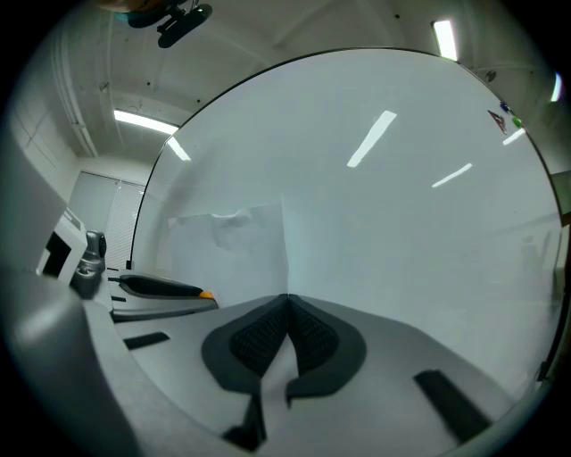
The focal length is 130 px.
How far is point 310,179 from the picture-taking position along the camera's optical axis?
0.414 ft

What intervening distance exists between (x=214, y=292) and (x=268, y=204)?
0.123 meters

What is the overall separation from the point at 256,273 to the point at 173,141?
25.60 inches

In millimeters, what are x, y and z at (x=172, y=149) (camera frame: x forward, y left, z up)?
(362, 420, 287)

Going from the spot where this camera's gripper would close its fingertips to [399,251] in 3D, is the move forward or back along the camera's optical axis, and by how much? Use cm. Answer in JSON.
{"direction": "back", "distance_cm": 2.1}

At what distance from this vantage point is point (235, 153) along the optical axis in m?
0.183

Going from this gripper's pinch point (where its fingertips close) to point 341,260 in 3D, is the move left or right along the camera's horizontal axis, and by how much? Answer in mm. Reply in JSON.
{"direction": "right", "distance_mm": 50}

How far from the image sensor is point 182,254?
16.8 cm

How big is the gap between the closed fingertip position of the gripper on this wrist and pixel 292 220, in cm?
6.4

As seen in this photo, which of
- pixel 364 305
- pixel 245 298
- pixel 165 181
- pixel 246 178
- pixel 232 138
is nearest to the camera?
pixel 364 305

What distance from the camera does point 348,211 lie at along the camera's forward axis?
10.7 cm

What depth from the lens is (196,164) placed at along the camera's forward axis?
0.230 m

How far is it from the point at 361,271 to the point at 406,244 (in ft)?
0.138

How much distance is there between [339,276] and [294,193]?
8.5 cm

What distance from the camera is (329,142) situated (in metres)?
0.128

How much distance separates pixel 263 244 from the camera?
0.442ft

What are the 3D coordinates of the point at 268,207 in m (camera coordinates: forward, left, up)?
(0.137, 0.019, 0.021)

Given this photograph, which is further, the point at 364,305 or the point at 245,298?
the point at 245,298

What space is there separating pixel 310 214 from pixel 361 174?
6.1 centimetres

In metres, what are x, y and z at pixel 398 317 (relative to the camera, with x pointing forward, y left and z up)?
(0.074, -0.085, -0.069)

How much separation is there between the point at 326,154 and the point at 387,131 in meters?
0.076

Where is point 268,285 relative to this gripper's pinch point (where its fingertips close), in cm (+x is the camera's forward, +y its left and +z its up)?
(2.5, 1.3, -0.6)

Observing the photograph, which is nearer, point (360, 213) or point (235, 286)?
point (360, 213)

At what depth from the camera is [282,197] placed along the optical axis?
0.438 feet

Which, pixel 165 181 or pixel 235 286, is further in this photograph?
pixel 165 181

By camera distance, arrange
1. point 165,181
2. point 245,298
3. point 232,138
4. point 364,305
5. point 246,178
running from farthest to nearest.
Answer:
point 165,181
point 232,138
point 246,178
point 245,298
point 364,305

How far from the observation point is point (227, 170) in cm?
18.1
